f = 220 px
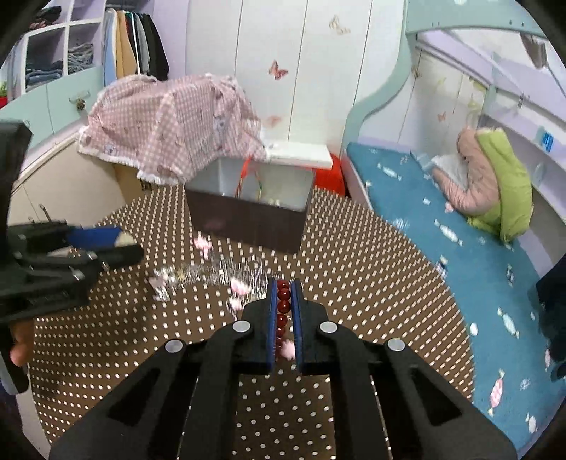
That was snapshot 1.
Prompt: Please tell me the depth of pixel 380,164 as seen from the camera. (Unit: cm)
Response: 117.3 cm.

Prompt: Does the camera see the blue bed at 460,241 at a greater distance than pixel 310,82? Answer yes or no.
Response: No.

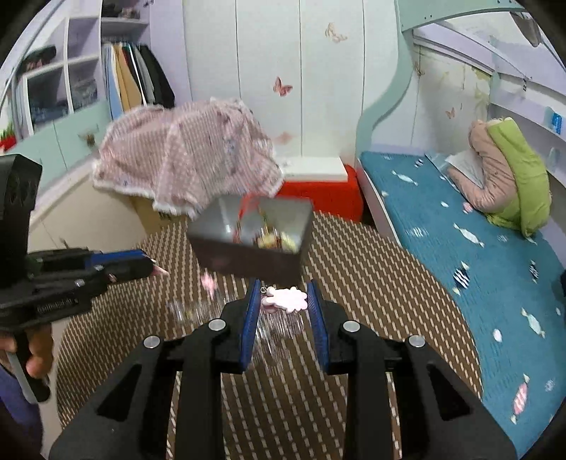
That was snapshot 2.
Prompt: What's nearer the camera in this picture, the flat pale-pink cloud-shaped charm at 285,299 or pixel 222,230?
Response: The flat pale-pink cloud-shaped charm at 285,299.

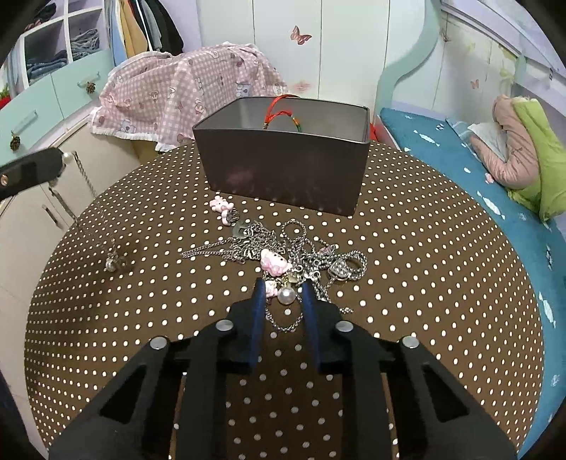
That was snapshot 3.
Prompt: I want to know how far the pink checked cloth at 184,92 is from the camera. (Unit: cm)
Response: 55.5 cm.

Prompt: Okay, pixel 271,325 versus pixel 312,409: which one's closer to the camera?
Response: Pixel 312,409.

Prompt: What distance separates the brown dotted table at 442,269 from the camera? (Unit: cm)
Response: 13.7 cm.

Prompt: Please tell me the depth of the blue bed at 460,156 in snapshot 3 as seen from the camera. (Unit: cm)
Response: 79.7 cm.

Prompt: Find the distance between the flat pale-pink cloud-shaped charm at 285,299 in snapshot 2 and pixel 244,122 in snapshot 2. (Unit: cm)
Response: 112.3 cm.

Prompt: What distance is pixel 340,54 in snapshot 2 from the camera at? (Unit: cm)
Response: 97.8 cm.

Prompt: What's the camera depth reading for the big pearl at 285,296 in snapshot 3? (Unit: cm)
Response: 12.6 cm.

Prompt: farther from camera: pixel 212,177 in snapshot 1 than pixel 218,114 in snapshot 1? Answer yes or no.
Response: No.

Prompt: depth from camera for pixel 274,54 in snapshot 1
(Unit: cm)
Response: 102.7 cm.

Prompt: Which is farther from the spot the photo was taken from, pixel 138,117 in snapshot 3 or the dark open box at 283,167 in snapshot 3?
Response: Pixel 138,117 in snapshot 3.

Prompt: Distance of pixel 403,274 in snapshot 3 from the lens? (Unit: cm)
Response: 13.9 cm.

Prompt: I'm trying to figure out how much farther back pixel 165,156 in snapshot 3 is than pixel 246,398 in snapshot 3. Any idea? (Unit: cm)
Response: 17.6 cm.

